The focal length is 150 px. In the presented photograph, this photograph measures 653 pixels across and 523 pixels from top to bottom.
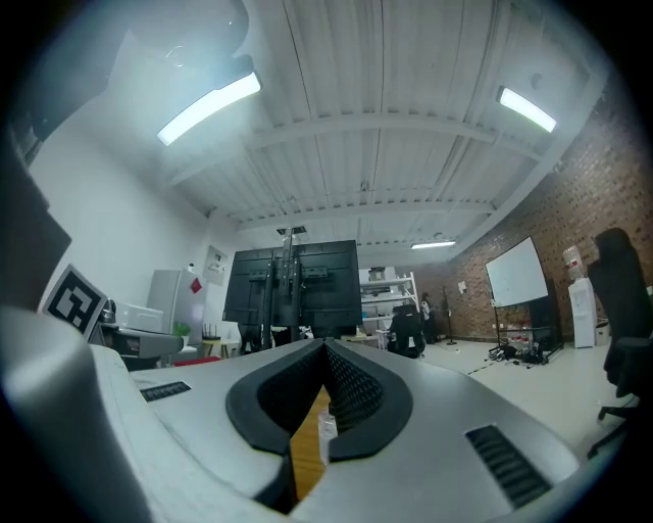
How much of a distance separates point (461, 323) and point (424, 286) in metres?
1.688

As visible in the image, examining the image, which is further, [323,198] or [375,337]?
[375,337]

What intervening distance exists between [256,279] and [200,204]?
2.444 metres

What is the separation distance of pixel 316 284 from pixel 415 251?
453.0 cm

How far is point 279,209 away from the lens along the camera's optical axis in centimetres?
288.6

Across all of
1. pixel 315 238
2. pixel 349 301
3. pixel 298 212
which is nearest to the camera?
pixel 349 301

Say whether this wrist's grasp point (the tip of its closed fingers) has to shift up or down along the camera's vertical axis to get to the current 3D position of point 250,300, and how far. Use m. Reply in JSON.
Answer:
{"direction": "down", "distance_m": 0.329}

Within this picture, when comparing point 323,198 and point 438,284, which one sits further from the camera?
point 438,284

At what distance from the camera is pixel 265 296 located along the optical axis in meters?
1.146

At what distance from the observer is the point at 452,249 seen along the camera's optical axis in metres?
4.219

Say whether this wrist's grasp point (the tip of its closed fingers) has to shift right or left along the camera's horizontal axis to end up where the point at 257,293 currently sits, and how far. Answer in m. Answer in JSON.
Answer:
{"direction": "left", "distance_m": 0.597}

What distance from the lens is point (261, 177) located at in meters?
2.192

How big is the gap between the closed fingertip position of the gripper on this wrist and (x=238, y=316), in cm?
144.5

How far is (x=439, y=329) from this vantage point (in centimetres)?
415.1

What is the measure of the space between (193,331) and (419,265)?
5942 mm

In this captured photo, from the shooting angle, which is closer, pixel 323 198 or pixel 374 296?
pixel 323 198

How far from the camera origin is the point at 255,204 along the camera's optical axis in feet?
9.082

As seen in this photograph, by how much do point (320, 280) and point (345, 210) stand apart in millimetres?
2025

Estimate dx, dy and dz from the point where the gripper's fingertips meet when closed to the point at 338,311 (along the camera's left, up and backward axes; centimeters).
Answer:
(-11.7, -34.8, -104.4)

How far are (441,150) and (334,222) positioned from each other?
7.942ft

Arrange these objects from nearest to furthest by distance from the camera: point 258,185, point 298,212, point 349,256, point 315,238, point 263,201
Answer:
1. point 349,256
2. point 258,185
3. point 263,201
4. point 298,212
5. point 315,238

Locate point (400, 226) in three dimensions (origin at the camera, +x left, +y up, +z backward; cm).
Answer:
(-191.1, 82.1, -357.8)

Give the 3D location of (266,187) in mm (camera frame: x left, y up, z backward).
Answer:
(957, 1200, -2360)

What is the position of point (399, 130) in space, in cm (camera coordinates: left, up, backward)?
(-95.4, 162.9, -149.6)

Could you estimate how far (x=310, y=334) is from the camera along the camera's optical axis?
2.529 meters

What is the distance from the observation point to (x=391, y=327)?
2669mm

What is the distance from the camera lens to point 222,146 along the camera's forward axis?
1584 mm
